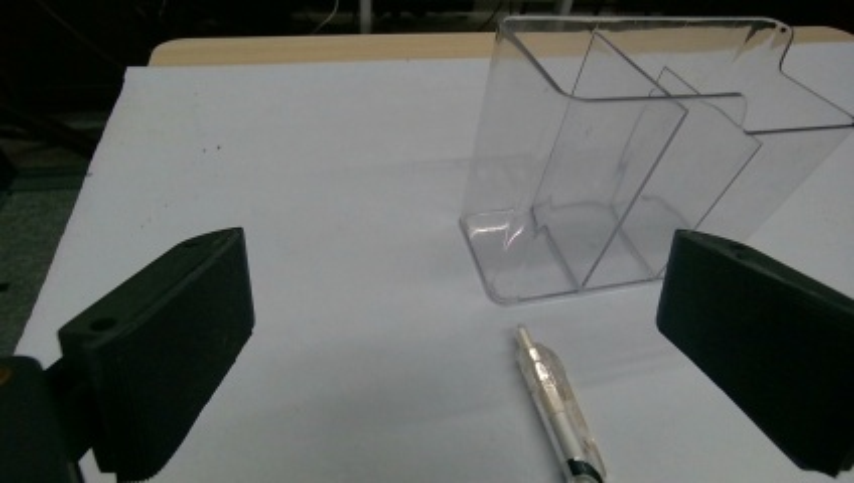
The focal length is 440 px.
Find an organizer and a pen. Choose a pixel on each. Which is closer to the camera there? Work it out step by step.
Organizer: at (653, 133), depth ≈ 14.9 cm
Pen: at (544, 373), depth ≈ 17.1 cm
Depths: 14.9 < 17.1
Closer to the camera: organizer
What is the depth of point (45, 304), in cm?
17.8
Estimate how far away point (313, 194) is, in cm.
23.8
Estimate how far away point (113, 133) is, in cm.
25.6
